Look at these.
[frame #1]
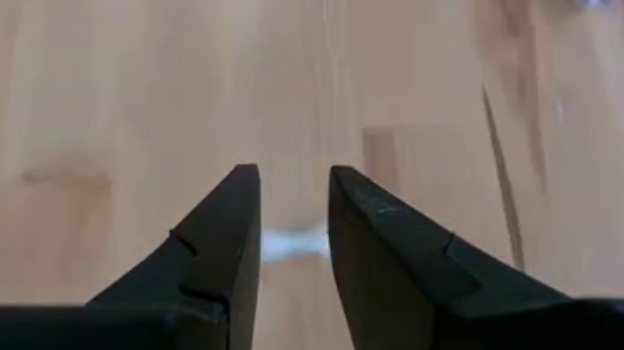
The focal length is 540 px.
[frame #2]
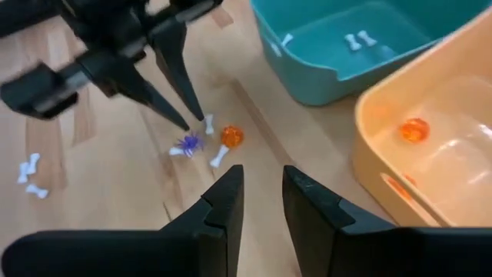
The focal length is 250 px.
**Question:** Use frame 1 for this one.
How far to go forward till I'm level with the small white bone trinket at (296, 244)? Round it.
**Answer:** 0.05m.

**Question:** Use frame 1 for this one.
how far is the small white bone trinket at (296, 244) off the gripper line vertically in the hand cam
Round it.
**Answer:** 0.05m down.

